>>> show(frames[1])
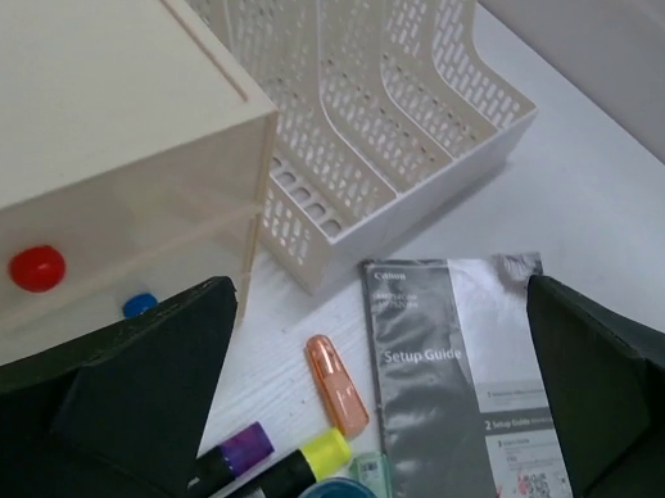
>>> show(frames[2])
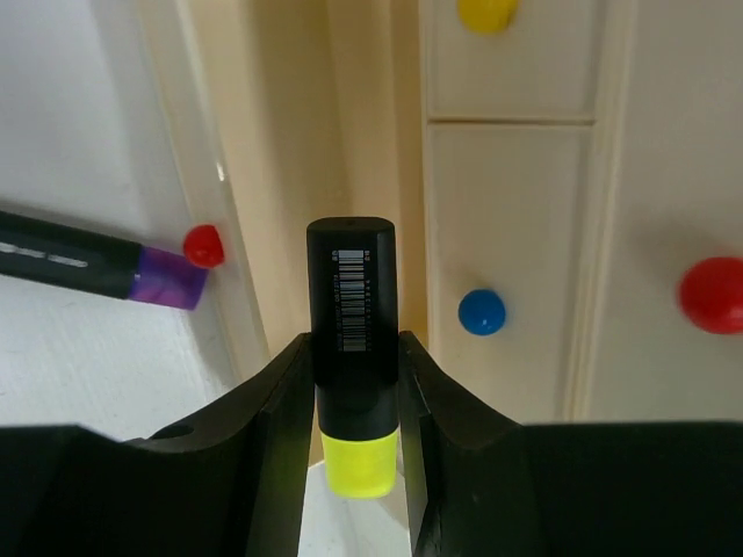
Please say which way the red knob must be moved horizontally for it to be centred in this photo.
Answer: left
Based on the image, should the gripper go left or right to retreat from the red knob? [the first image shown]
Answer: right
